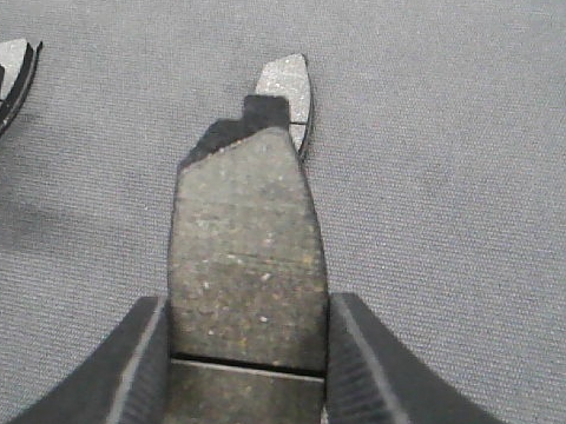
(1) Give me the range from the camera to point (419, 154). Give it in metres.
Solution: 0.32 m.
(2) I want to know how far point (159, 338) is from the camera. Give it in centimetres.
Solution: 11 cm.
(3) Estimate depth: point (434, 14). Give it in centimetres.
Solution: 36 cm.
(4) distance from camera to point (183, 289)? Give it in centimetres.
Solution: 12 cm.
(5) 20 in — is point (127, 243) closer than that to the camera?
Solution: Yes.
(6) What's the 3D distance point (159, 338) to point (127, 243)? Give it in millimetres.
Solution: 213 mm.
